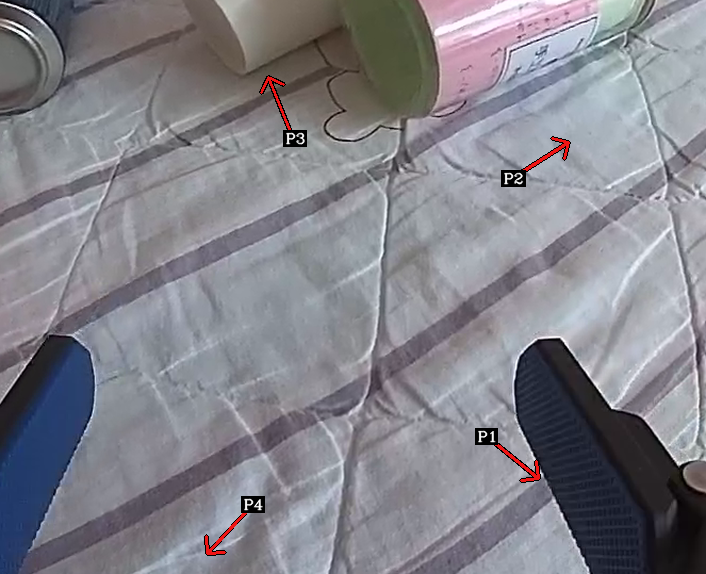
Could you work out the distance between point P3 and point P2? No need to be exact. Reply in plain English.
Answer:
They're about 132 mm apart.
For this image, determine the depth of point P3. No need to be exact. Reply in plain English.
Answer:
Somewhere near 277 mm.
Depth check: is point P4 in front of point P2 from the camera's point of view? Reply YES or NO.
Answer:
YES.
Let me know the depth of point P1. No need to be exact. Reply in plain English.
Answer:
About 180 mm from the camera.
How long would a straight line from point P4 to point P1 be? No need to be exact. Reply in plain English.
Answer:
Roughly 95 mm.
